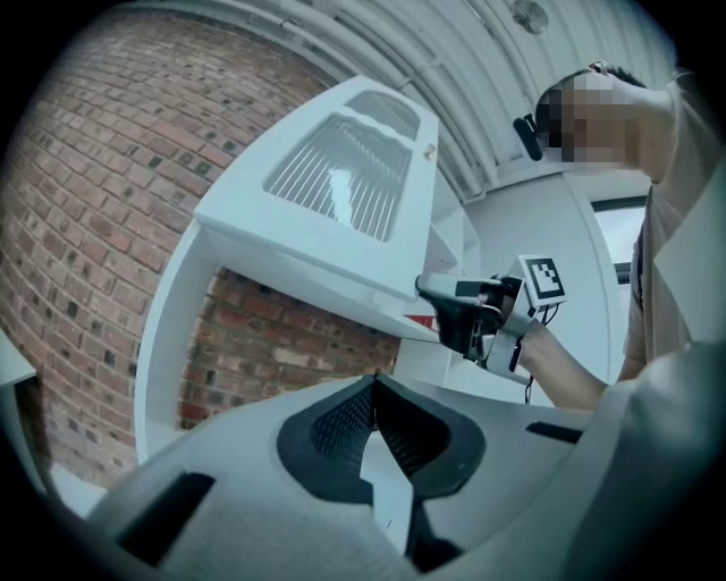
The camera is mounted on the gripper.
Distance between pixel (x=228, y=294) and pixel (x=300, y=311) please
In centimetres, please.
21.5
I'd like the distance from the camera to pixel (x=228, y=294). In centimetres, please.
38.8
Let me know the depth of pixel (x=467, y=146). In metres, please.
0.992
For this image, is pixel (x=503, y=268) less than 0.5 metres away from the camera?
No
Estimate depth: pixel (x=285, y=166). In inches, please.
8.2
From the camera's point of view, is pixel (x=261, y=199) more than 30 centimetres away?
No
